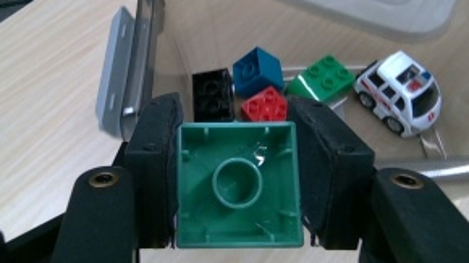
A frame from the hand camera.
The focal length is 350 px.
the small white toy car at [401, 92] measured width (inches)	2.5
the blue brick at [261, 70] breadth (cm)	4.1
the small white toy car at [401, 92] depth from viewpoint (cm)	25.8
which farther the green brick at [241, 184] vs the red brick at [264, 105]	red brick
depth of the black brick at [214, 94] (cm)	29.2
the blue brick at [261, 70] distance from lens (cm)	28.8
